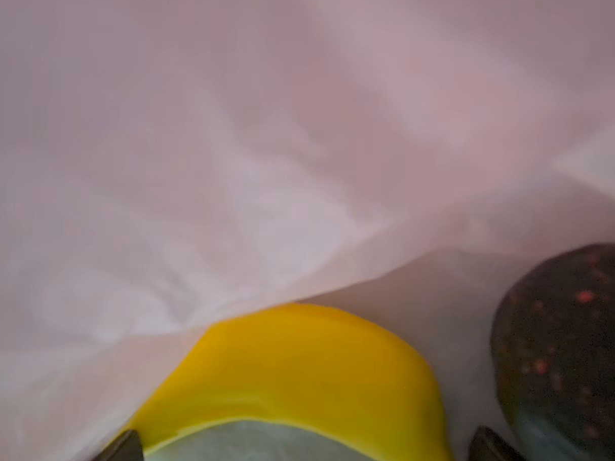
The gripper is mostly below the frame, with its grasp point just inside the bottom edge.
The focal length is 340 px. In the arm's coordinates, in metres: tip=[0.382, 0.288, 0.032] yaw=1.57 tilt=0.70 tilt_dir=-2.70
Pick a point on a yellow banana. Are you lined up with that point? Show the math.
Yellow banana: at (296, 361)
Going straight down, the gripper lands at: (314, 432)
Offset right in the image ≈ 0.001 m
Offset up in the image ≈ 0.023 m
Image right, in the arm's axes = (cos(yaw), sin(yaw)) = (cos(1.57), sin(1.57)) = (0.001, 1.000)
Image up, in the arm's axes = (-sin(yaw), cos(yaw)) = (-1.000, 0.001)
Move = offset right · image right + offset up · image up = 0.001 · (0.001, 1.000) + 0.023 · (-1.000, 0.001) = (-0.023, 0.001) m
Target = tip + move = (0.382, 0.288) + (-0.023, 0.001) = (0.359, 0.289) m
Distance to move = √((-0.023)² + 0.001²) = 0.023 m
Lined up (within 0.02 m)? 0.023 ≥ 0.02, so no
